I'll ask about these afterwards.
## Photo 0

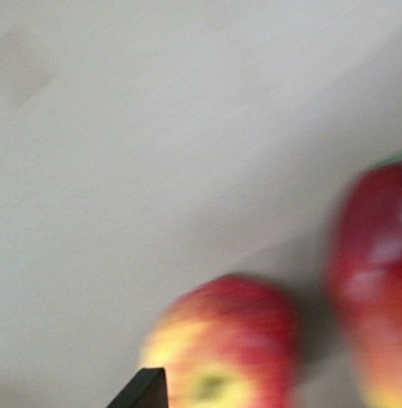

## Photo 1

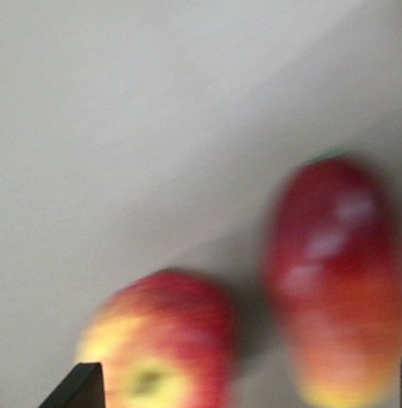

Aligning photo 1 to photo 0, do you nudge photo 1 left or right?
right
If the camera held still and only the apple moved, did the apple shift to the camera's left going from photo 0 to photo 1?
yes
